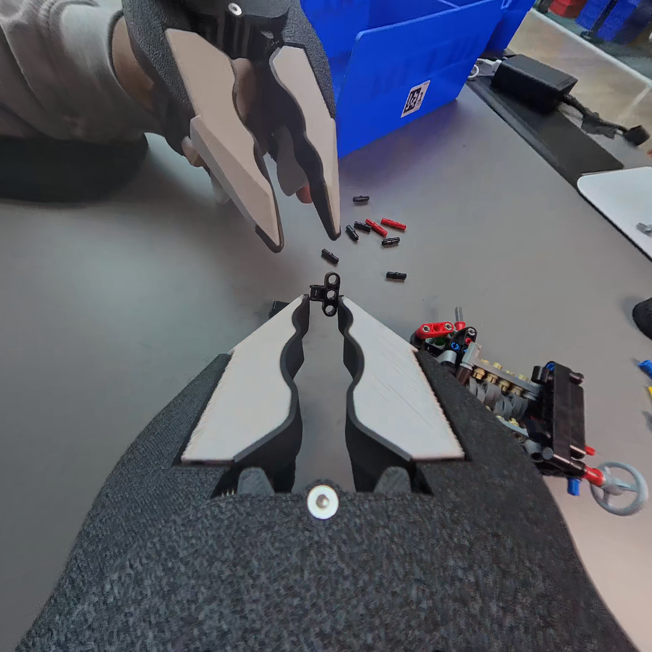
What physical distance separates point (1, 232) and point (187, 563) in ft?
0.971

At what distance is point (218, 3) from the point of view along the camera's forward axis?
0.128m

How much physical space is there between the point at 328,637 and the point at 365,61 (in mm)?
317

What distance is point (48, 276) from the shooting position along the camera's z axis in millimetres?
193

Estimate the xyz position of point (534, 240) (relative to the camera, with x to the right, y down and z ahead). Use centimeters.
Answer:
(20.6, -8.5, 27.0)

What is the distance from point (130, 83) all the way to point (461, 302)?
0.282m

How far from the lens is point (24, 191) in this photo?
0.717ft

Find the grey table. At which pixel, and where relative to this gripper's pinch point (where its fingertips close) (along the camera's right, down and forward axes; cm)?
(106, 282), offset (-15.8, -1.7, 4.4)

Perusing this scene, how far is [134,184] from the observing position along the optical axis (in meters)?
0.246

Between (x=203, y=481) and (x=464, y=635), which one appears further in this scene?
(x=203, y=481)

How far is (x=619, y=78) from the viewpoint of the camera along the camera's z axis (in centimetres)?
252.9

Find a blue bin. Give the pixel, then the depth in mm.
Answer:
(405, 70), 268 mm

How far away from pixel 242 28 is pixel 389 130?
0.784ft

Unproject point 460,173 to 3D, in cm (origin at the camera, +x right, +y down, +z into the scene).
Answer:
(15.4, -17.4, 31.1)

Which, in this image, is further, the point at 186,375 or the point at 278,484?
the point at 186,375

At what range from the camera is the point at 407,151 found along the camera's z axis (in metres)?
0.320

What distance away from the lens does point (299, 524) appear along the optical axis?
4.9 cm

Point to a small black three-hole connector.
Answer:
[330,294]

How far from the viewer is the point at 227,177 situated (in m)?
0.126

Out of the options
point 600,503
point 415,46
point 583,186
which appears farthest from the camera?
point 583,186
